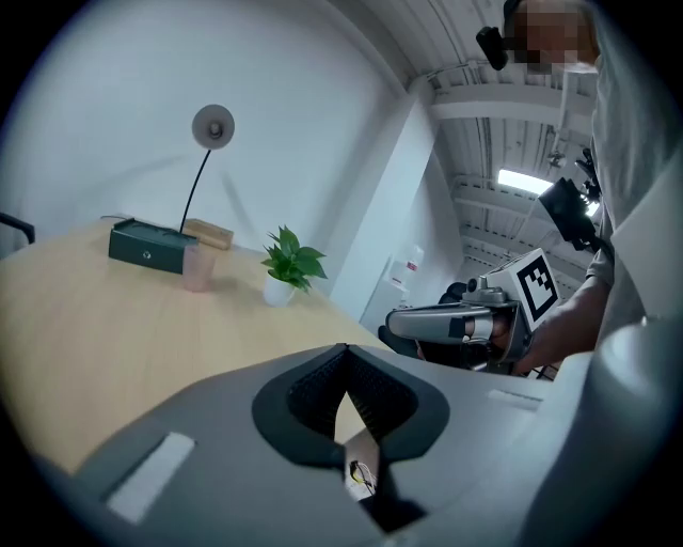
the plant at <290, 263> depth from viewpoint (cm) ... 38.5
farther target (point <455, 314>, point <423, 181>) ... point <423, 181>
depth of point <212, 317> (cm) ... 26.1
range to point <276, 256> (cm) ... 37.5
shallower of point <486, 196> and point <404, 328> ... point <404, 328>
